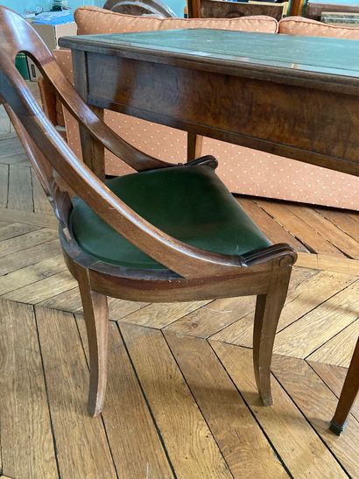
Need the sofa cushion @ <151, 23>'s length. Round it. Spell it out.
seventy-eight centimetres
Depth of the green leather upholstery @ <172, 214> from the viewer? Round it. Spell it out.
one hundred sixty centimetres
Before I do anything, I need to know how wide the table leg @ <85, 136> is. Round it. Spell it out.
seven centimetres
